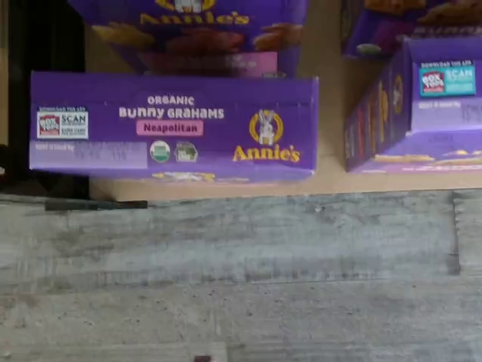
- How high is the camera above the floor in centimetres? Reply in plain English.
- It's 48.0cm up.
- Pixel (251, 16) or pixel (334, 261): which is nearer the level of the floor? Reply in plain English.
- It's pixel (334, 261).
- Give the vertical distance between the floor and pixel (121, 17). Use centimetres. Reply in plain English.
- Its height is 22.1cm.
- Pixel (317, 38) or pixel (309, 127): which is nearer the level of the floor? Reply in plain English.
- It's pixel (317, 38).
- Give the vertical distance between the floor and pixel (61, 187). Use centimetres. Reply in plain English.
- It's 11.2cm up.
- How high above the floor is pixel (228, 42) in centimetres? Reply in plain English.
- It's 18.2cm up.
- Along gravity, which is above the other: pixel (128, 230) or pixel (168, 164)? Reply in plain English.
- Pixel (168, 164) is higher.
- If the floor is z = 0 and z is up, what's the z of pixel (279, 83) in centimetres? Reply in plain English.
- Its height is 27.2cm.
